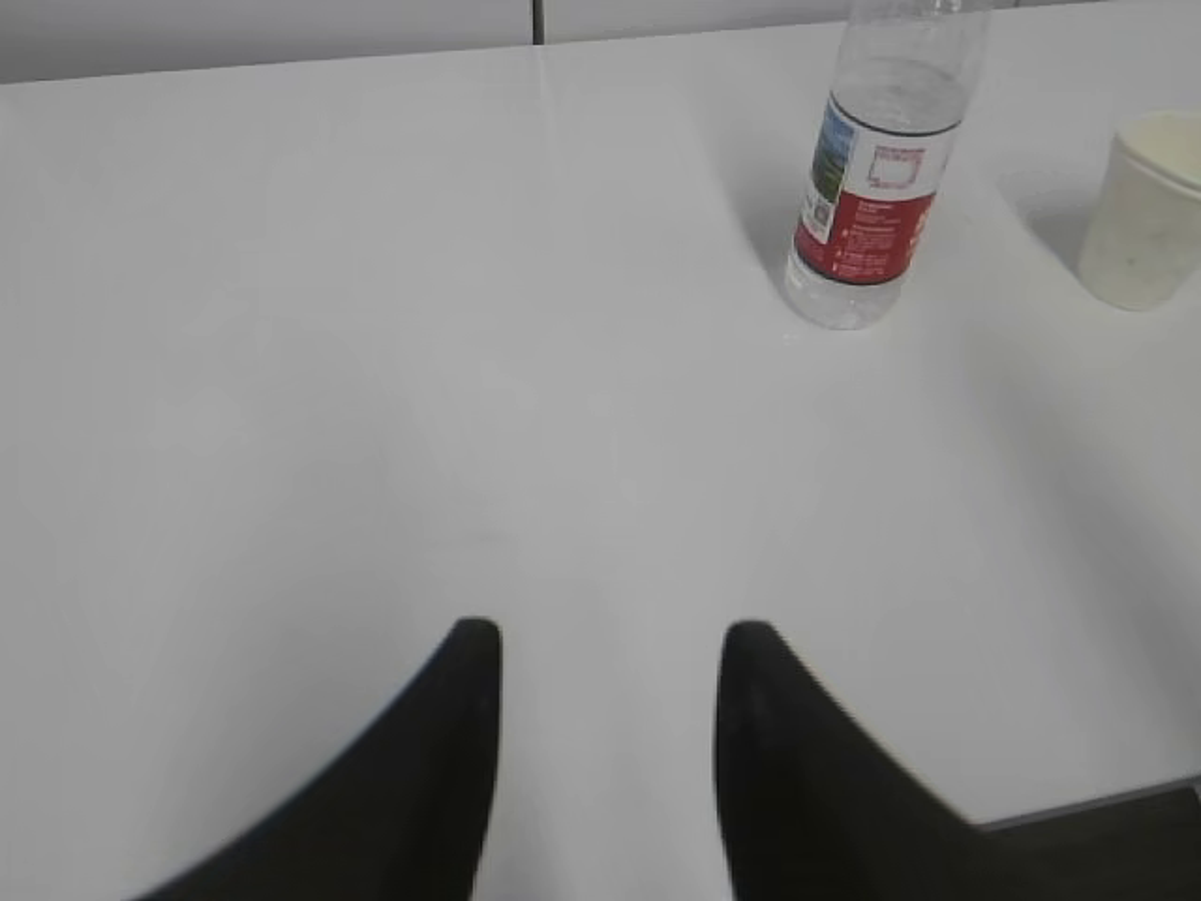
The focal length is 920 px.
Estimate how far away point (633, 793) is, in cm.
32.9
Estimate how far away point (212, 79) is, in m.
0.649
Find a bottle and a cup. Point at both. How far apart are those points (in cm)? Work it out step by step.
Bottle: pixel (871, 179), depth ≈ 41.7 cm
Cup: pixel (1147, 207), depth ≈ 46.1 cm
Offset in the image plane ≈ 14.9 cm
Depth offset = 46.1 - 41.7 = 4.4 cm
Total distance = √(offset in the image plane² + depth offset²) = √(14.9² + 4.4²) = 15.5 cm
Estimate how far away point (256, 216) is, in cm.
54.8
